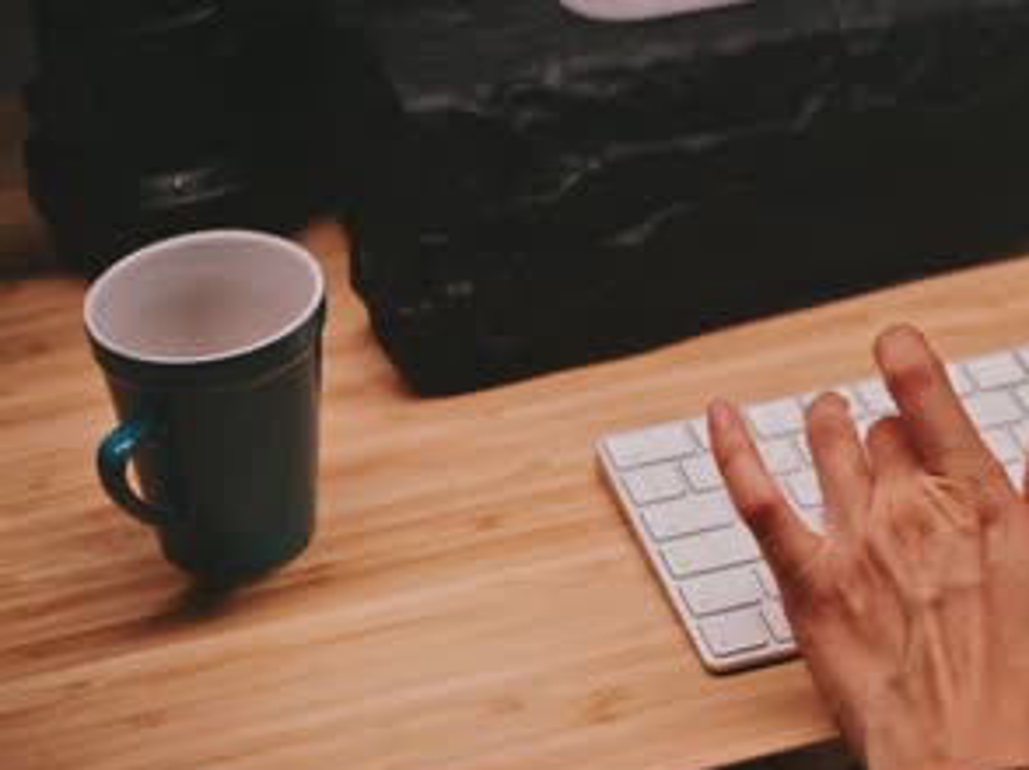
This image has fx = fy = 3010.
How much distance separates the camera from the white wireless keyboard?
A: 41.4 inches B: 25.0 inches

A

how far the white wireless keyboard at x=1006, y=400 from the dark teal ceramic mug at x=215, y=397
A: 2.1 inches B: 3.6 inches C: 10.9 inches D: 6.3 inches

C

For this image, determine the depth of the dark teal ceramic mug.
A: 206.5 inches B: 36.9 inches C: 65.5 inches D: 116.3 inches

B

